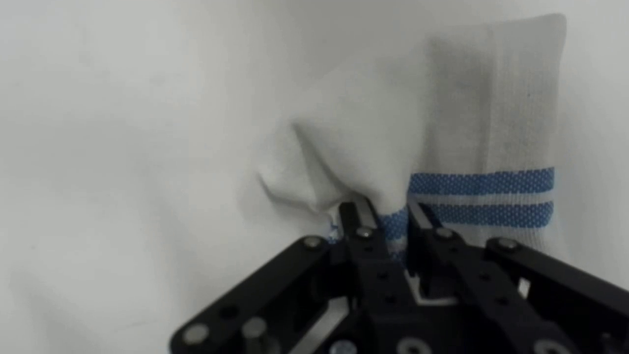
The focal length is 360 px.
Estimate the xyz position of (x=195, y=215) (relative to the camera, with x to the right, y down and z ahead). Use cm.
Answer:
(-6.1, 1.9, 18.2)

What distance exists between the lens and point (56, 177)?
0.181 meters

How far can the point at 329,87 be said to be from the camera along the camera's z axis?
154mm

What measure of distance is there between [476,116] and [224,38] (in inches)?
4.84

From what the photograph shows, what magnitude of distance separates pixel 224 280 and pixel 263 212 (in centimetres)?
4.0

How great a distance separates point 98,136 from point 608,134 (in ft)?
0.830

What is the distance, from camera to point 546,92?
5.48 inches

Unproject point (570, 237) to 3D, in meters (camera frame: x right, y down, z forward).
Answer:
(0.126, 0.029, 0.179)

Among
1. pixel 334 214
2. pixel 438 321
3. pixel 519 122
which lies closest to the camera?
pixel 438 321

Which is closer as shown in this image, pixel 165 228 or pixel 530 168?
pixel 530 168

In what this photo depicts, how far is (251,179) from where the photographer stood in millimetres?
181

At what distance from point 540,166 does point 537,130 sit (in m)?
0.015

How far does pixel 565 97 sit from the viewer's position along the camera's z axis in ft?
0.580

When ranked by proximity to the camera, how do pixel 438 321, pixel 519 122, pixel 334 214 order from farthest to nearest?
pixel 334 214
pixel 519 122
pixel 438 321

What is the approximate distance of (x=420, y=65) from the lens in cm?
14.8

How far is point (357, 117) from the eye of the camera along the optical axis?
0.152 metres

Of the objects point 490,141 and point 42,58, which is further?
point 42,58

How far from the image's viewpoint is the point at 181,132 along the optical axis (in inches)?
7.09

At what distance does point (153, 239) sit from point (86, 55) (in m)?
0.097

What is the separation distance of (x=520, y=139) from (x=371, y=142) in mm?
59

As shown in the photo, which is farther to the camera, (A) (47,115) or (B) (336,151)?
(A) (47,115)

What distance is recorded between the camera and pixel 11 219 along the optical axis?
0.182 m

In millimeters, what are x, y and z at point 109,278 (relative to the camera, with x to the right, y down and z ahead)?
(-105, 50, 183)
